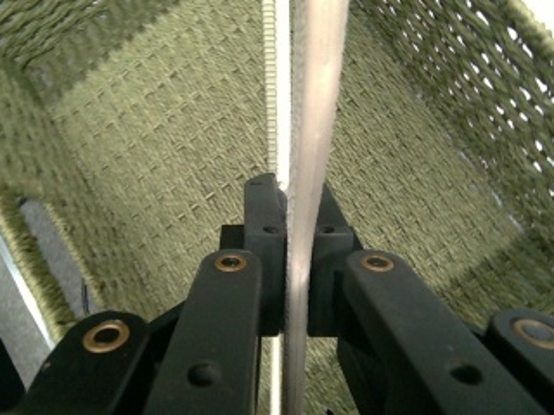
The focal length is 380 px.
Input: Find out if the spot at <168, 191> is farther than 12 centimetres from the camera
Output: Yes.
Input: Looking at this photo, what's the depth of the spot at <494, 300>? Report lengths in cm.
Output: 26.3 centimetres.
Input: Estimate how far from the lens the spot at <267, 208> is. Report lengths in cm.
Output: 9.9 centimetres.
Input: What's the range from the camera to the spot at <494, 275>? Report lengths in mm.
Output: 264 millimetres.
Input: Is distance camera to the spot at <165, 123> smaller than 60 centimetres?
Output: Yes.
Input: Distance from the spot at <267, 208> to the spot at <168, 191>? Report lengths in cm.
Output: 20.9 centimetres.
